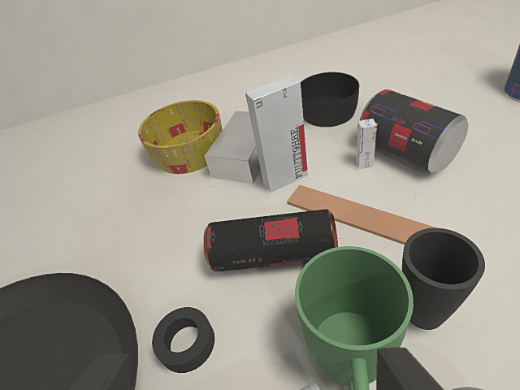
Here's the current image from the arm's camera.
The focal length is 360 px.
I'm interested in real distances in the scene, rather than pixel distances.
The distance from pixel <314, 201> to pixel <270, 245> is 0.11 meters.
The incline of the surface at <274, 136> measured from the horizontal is 90°.
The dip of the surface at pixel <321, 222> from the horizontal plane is 9°.
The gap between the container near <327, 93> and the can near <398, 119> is 0.05 meters.
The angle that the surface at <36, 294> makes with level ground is 39°.
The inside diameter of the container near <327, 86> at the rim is 0.09 meters.
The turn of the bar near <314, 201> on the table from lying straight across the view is 33°.
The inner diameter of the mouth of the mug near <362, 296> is 0.07 meters.
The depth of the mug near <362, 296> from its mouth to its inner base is 0.09 meters.
